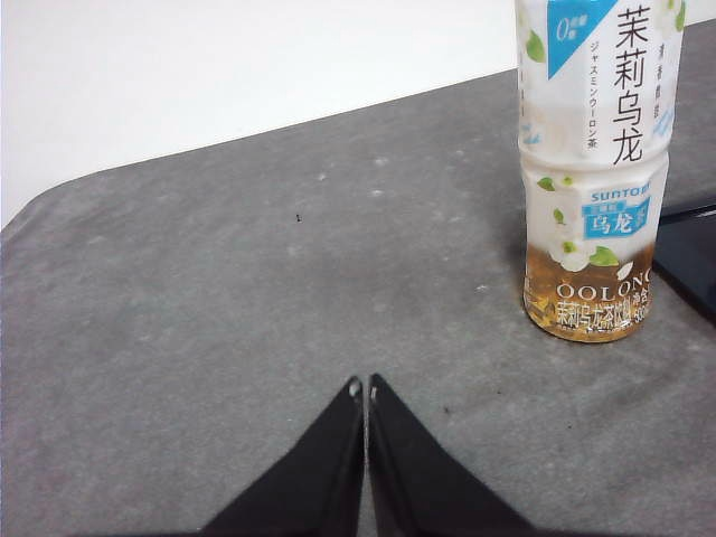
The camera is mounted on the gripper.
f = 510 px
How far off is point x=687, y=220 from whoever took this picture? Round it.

Maybe 33 cm.

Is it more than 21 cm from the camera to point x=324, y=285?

yes

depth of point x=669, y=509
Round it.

Estimated at 20 cm.

